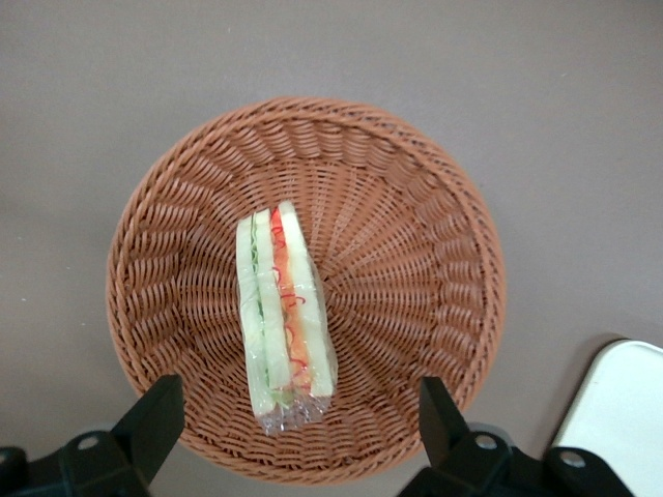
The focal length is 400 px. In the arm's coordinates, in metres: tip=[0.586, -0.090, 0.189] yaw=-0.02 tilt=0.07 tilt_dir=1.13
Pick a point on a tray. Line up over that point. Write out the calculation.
Tray: at (622, 415)
Spot straight below the gripper: (310, 324)
Gap right in the picture ≈ 0.286 m
Gap up in the picture ≈ -0.122 m
Picture right, in the arm's axes = (cos(yaw), sin(yaw)) = (cos(-0.02), sin(-0.02)) = (1.000, -0.020)
Picture up, in the arm's axes = (-sin(yaw), cos(yaw)) = (0.020, 1.000)
Move = gap right × picture right + gap up × picture up = 0.286 × (1.000, -0.020) + (-0.122) × (0.020, 1.000) = (0.284, -0.128) m
New position = tip + move = (0.586, -0.090) + (0.284, -0.128) = (0.870, -0.218) m
Distance to move = √(0.284² + (-0.128)²) = 0.312 m
Lined up before moving (within 0.02 m)? 0.312 ≥ 0.02, so no
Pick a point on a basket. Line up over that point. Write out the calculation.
Basket: at (413, 207)
Spot straight below the gripper: (310, 324)
Gap right in the picture ≈ 0.085 m
Gap up in the picture ≈ 0.073 m
Picture right, in the arm's axes = (cos(yaw), sin(yaw)) = (cos(-0.02), sin(-0.02)) = (1.000, -0.020)
Picture up, in the arm's axes = (-sin(yaw), cos(yaw)) = (0.020, 1.000)
Move = gap right × picture right + gap up × picture up = 0.085 × (1.000, -0.020) + 0.073 × (0.020, 1.000) = (0.086, 0.071) m
New position = tip + move = (0.586, -0.090) + (0.086, 0.071) = (0.672, -0.019) m
Distance to move = √(0.086² + 0.071²) = 0.112 m
Lined up before moving (within 0.02 m)? 0.112 ≥ 0.02, so no
